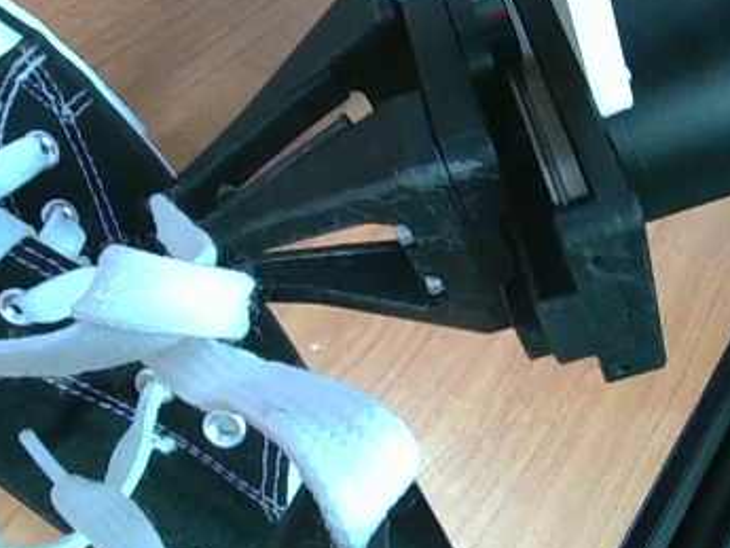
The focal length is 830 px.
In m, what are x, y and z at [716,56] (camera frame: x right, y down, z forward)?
(0.063, -0.039, 0.146)

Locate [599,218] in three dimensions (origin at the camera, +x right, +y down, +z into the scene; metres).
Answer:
(0.037, -0.009, 0.131)

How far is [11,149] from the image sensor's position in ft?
0.60

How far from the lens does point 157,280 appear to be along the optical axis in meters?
0.11

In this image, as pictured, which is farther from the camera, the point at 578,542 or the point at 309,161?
the point at 578,542

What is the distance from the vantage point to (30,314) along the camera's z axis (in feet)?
0.57

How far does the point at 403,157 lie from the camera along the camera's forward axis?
0.474 feet

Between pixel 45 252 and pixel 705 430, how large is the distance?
0.26 meters

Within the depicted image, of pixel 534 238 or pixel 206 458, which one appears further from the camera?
pixel 206 458

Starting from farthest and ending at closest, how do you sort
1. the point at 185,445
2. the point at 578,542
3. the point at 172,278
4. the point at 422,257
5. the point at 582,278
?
the point at 578,542, the point at 185,445, the point at 422,257, the point at 582,278, the point at 172,278

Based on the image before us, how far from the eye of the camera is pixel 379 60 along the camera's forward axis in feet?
0.56

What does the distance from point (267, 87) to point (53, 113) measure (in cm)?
5.5

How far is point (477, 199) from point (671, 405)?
0.21m

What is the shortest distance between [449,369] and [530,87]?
145 millimetres

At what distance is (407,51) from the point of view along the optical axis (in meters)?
0.17

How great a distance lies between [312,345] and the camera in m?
0.25

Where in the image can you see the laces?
[259, 403]

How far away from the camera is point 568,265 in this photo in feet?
0.50
